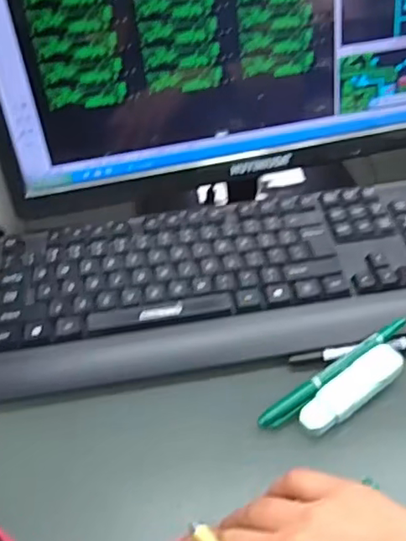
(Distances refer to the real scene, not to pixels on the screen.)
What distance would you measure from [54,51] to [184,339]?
9.71 inches

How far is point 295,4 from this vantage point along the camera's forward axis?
1.532ft

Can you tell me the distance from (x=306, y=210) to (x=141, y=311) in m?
0.18

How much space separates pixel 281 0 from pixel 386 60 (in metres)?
0.11

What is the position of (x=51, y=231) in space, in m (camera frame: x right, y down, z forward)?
(-0.135, -0.036, 0.534)

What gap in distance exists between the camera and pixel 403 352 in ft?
1.48

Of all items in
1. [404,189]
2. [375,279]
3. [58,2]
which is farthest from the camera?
[404,189]

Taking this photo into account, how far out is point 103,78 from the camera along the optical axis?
0.47 meters

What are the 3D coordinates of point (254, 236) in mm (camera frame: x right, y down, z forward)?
(46, -30, 516)

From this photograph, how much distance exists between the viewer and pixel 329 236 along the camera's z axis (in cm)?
51.4

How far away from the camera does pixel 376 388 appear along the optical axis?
16.75 inches

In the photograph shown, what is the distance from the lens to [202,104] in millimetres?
819

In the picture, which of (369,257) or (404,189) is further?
(404,189)

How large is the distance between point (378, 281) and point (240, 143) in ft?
0.58

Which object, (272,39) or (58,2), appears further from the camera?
(272,39)

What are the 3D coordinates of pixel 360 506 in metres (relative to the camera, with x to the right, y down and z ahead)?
(0.074, 0.110, 0.282)

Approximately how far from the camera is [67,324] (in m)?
0.47

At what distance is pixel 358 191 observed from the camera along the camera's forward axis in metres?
0.55

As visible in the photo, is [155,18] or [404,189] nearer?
[155,18]

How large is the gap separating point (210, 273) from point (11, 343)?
16.4 centimetres

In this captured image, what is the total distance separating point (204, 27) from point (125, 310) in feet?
0.78

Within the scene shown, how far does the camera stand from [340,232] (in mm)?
517

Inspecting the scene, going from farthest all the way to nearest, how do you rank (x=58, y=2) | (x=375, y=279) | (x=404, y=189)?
(x=404, y=189), (x=375, y=279), (x=58, y=2)
